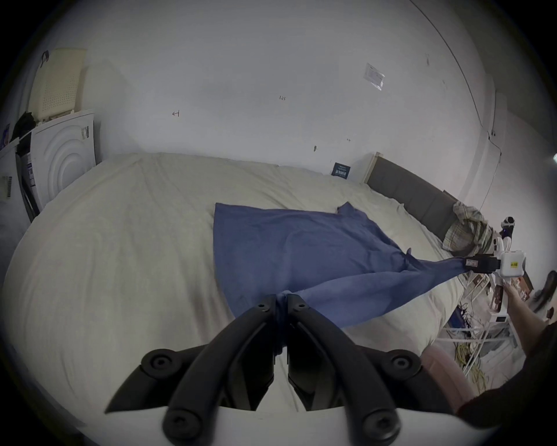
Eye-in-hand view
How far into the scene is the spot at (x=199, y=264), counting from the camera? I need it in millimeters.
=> About 293 millimeters.
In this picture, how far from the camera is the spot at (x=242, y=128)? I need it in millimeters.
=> It's about 919 millimeters away.
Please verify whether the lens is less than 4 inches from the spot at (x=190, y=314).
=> Nope
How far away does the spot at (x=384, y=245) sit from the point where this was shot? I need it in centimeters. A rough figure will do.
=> 50 centimeters.
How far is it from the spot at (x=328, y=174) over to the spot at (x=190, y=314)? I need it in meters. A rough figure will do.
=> Straight line: 1.33 meters.
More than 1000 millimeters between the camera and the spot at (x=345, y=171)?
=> Yep
